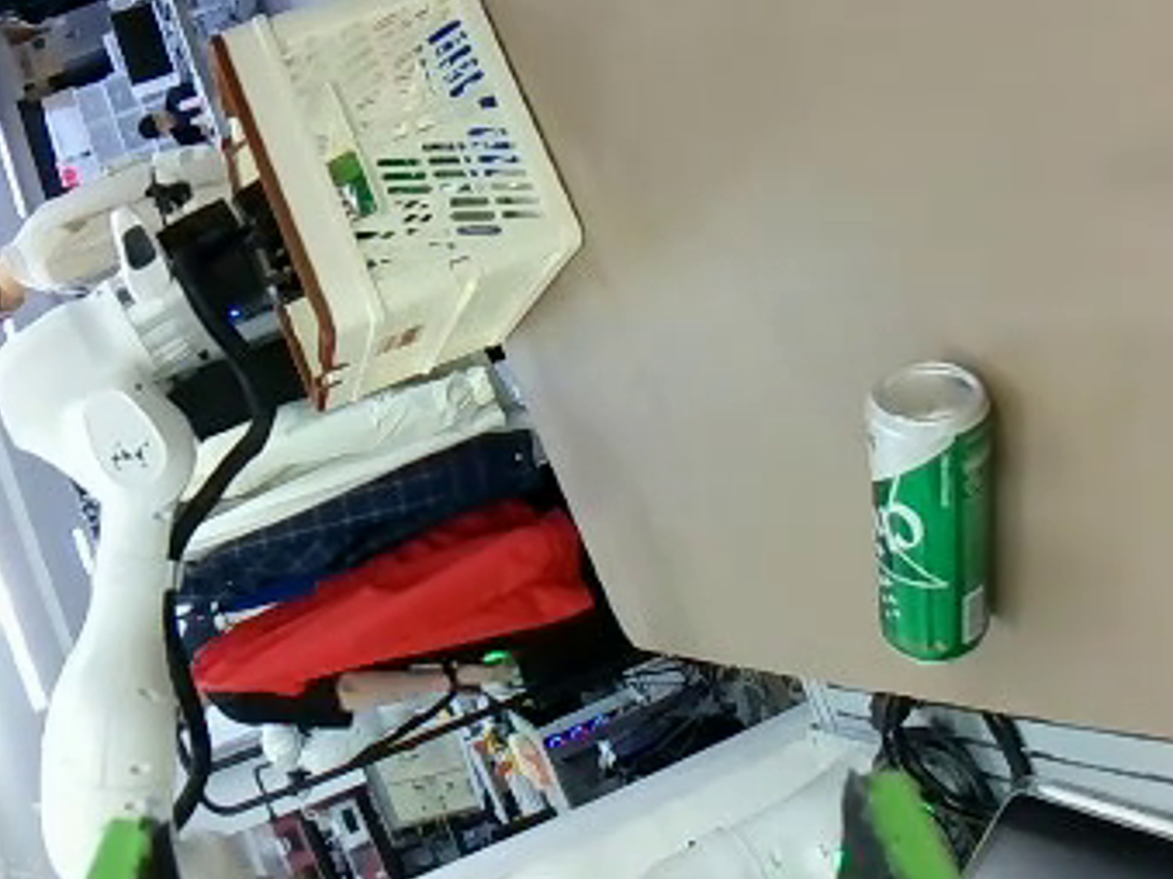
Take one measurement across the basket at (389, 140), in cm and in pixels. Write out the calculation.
Actual size ~ 20.4 cm
Edge pixels: (277, 220), (533, 125)
Size in pixels = sqrt((533 - 277)**2 + (220 - 125)**2) = 273 px
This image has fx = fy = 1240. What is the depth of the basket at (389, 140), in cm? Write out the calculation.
Distance from the camera = focal length * actual size / size in pixels = 1240 * 20.4 / 273 = 92.7 cm
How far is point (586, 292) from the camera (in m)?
0.965
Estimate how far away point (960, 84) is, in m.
0.435
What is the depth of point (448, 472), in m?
2.307
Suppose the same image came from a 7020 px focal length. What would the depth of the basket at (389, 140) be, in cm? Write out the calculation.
Distance from the camera = focal length * actual size / size in pixels = 7020 * 20.4 / 273 = 524.6 cm
